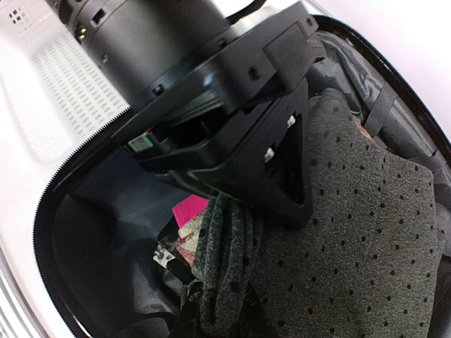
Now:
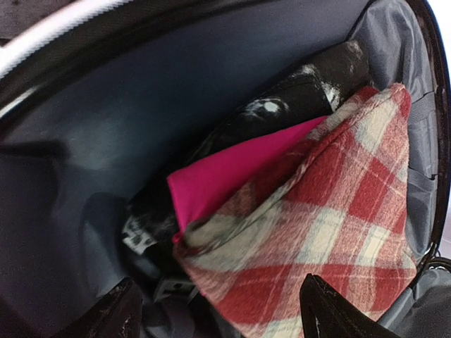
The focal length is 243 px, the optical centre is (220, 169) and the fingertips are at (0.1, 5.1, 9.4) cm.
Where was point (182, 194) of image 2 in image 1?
[180, 215]
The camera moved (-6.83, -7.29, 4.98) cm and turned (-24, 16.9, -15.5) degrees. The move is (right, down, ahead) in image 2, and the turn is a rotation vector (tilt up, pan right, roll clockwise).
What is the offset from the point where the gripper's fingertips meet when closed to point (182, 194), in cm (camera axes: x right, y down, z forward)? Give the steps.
Same point in image 1: (180, 215)
Lens distortion: small
With the camera's turn undone = (180, 215) rotated by (24, -16.9, 15.5) degrees = (101, 87)
Disparity in y = 87 − 194 = -107 px
Pixels from centre = 87 − 169 = -82 px
Depth = (focal length × move down − pixels from centre × move ahead) / disparity = (243 × (-7.29) − (-82) × 4.98) / (-107) = (-1771.47 − (-408.36)) / (-107) = -1363.11 / (-107) = 12.7 cm
Right of the camera = (x − centre x) × depth / focal length = (182 − 220) × 12.7 / 243 = -2.0 cm
Down from the camera = (y − centre y) × depth / focal length = (194 − 169) × 12.7 / 243 = 1.3 cm
Offset = (right, down, depth) − fingertips = (-2.0, 1.3, 12.7) − (0.1, 5.1, 9.4) = (-2.1, -3.8, 3.3) cm
Would closing now pinch that exact spot? no
